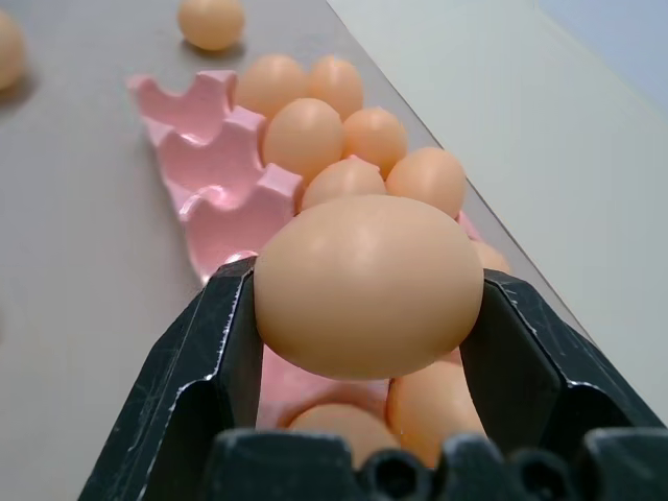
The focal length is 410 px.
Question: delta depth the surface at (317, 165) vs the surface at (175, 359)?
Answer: approx. 138 millimetres

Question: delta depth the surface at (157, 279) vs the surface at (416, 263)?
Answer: approx. 104 millimetres

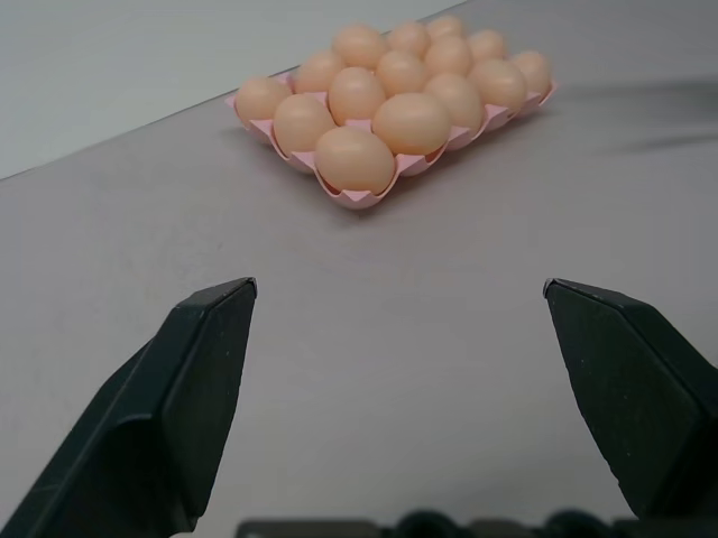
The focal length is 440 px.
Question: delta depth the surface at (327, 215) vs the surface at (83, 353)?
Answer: approx. 69 millimetres

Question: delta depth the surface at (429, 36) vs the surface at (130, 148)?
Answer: approx. 53 millimetres

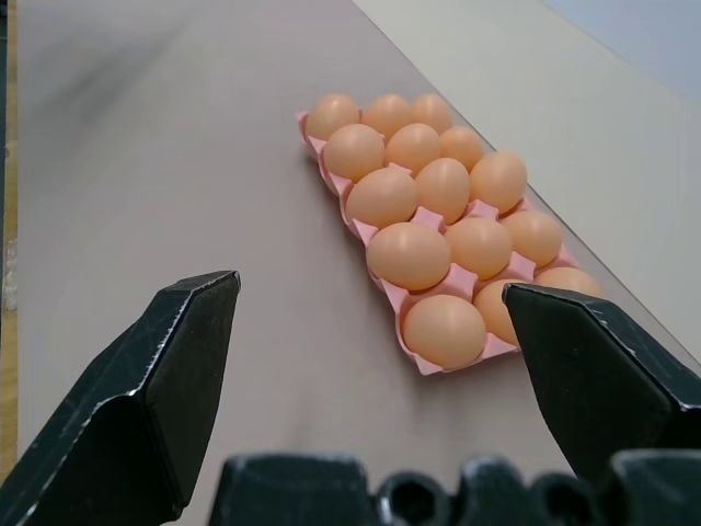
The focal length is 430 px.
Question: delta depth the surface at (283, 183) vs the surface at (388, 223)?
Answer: approx. 63 millimetres

